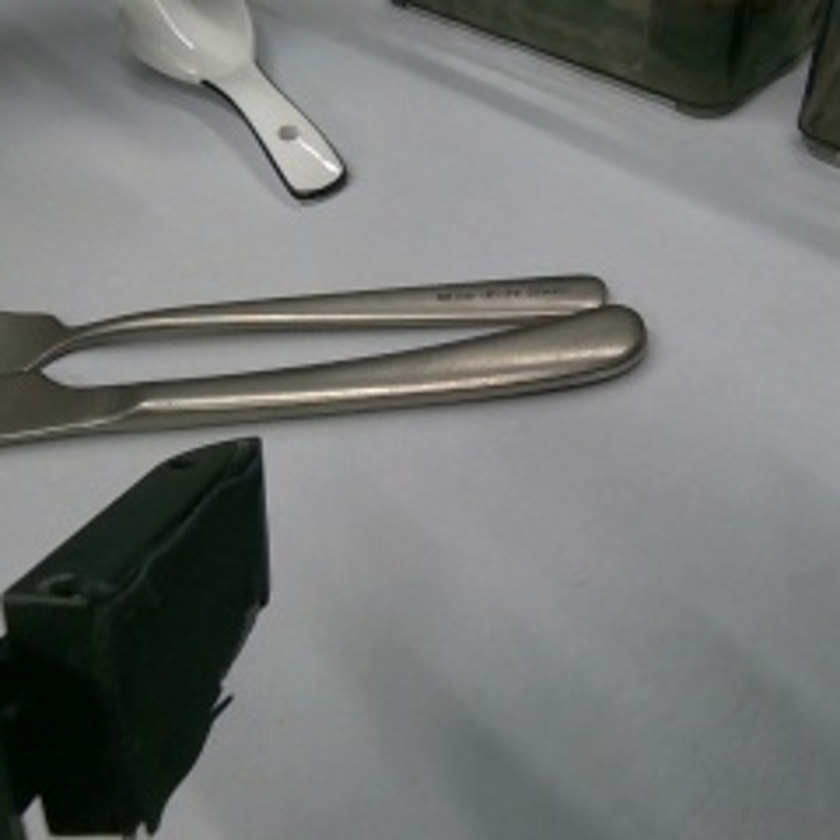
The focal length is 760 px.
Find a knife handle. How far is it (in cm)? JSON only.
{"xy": [572, 351], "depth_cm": 15.7}
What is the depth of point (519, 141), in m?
0.214
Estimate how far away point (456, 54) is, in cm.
25.0
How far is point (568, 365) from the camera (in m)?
0.156
